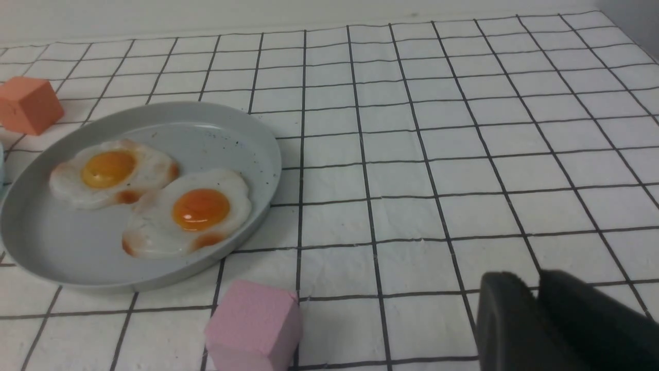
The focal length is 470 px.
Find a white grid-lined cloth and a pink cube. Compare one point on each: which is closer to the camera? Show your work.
White grid-lined cloth: at (465, 129), depth ≈ 38.3 cm
Pink cube: at (253, 331), depth ≈ 22.0 cm
Comparison: 22.0 < 38.3
Closer: pink cube
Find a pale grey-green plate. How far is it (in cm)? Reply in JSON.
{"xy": [60, 238], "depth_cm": 30.9}
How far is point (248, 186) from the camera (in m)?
0.34
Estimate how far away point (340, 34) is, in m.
0.52
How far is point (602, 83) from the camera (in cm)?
42.5
